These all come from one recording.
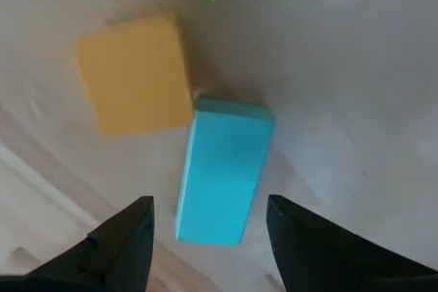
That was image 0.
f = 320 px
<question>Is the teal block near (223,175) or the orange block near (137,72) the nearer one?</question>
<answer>Checking the teal block near (223,175) against the orange block near (137,72), the one with less depth is the orange block.</answer>
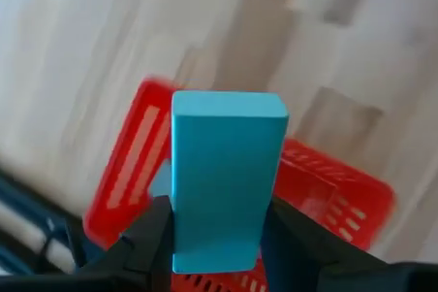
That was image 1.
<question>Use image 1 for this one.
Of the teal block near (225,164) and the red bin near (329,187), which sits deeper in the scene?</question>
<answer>Comparing how far the teal block near (225,164) and the red bin near (329,187) are from the camera, the farther is the red bin.</answer>
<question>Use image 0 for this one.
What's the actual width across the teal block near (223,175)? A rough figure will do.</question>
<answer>A grasp on the teal block near (223,175) requires a jaw opening of about 3 cm.</answer>
